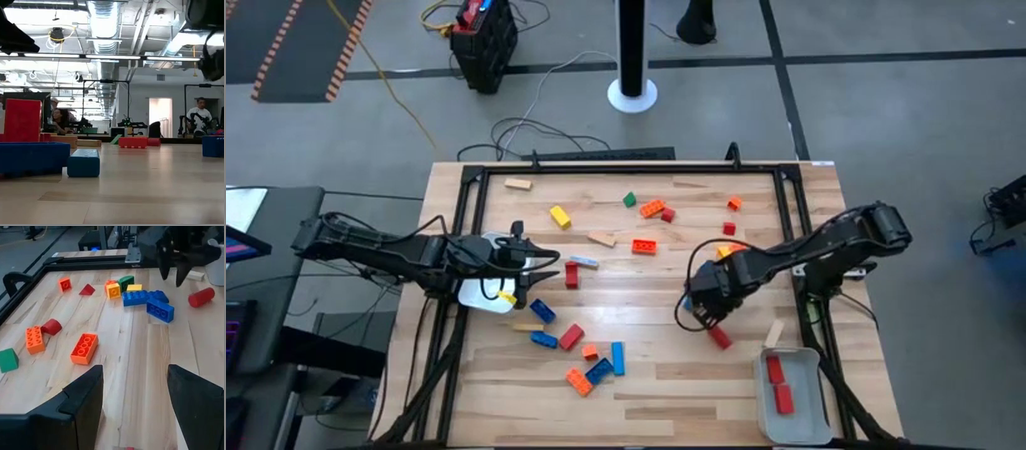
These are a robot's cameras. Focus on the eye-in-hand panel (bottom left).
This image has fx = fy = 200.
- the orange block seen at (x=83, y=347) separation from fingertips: 28 cm.
